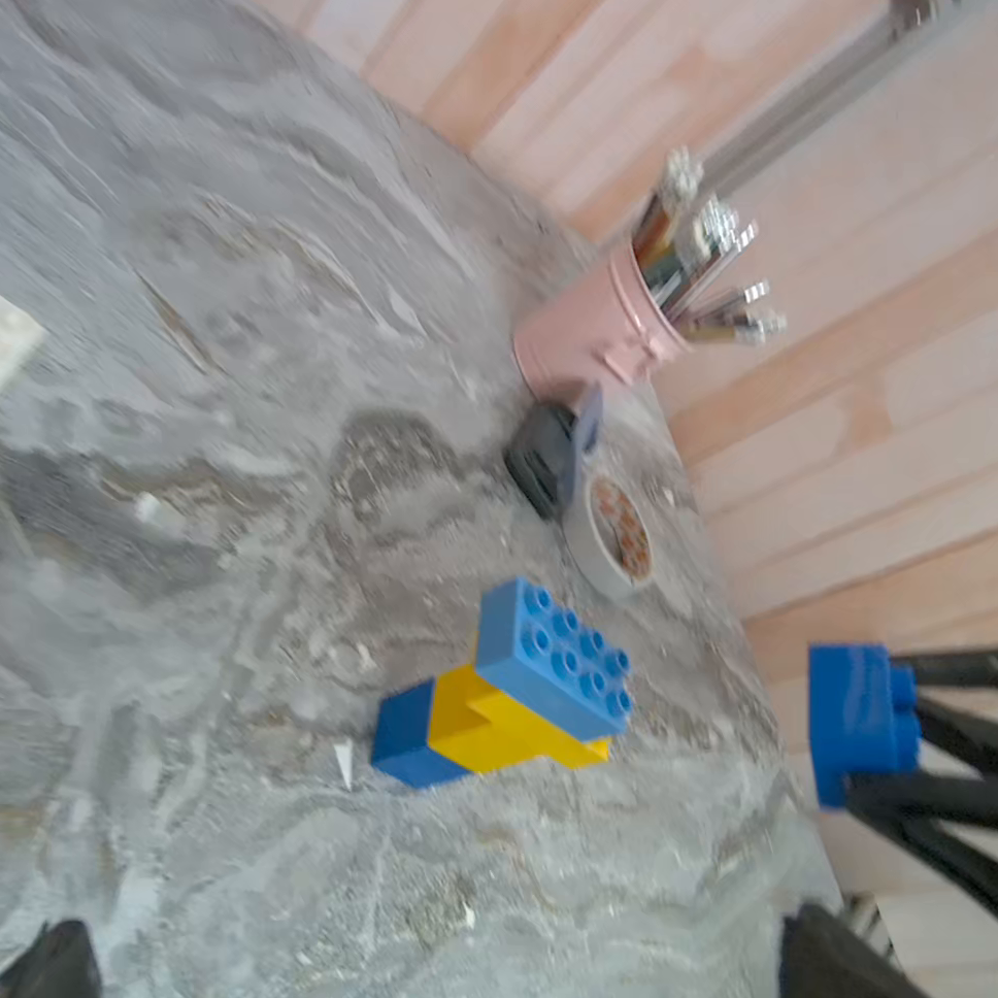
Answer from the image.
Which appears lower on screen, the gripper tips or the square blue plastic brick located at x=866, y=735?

The gripper tips are lower in the picture.

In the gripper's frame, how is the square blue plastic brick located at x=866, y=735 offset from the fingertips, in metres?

Move 0.109 m to the right, 0.032 m down and 0.074 m forward.

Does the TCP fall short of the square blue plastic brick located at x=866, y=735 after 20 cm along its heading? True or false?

False

